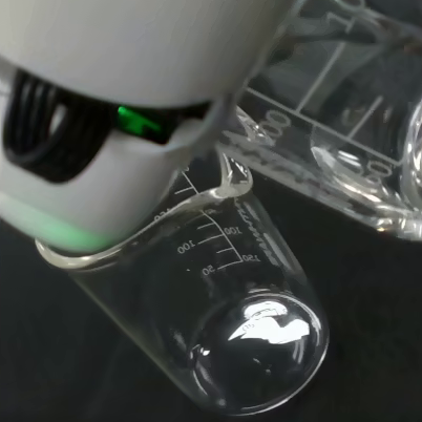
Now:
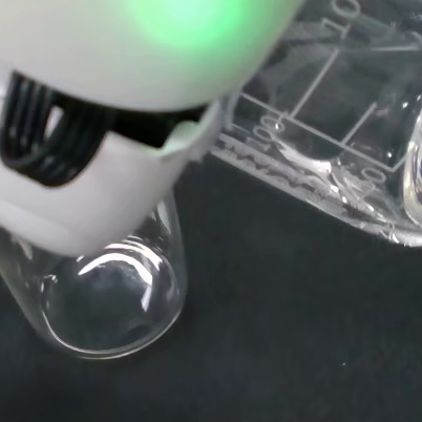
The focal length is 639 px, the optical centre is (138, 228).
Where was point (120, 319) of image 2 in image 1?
[271, 371]
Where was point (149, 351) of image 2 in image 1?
[306, 394]
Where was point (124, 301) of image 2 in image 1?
[271, 353]
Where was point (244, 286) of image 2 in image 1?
[388, 308]
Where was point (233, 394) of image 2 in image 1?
[402, 417]
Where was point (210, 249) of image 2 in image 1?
[345, 282]
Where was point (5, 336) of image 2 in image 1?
[169, 412]
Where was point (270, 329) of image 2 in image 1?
out of view
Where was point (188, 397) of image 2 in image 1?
out of view
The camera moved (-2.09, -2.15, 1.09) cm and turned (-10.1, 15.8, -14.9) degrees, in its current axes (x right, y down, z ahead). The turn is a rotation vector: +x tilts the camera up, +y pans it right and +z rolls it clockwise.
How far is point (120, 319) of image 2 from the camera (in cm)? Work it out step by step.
Match in image 1: (271, 371)
Lens distortion: small
With the camera's turn undone = (271, 371) rotated by (10.1, -15.8, 14.9) degrees = (68, 261)
Shift in y = 261 - 319 = -58 px
Pixels from centre = 261 - 228 = 33 px
Depth = (focal length * move down - pixels from centre * move ahead) / shift = (639 * (-2.15) - 33 * 1.09) / (-58) = (-1373.85 - 35.97) / (-58) = -1409.82 / (-58) = 24.3 cm
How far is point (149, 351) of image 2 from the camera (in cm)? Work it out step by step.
Match in image 1: (306, 394)
Lens distortion: small
With the camera's turn undone = (306, 394) rotated by (10.1, -15.8, 14.9) degrees = (94, 289)
Shift in y = 289 - 351 = -62 px
Pixels from centre = 289 - 228 = 61 px
Depth = (focal length * move down - pixels from centre * move ahead) / shift = (639 * (-2.15) - 61 * 1.09) / (-62) = (-1373.85 - 66.49) / (-62) = -1440.34 / (-62) = 23.2 cm
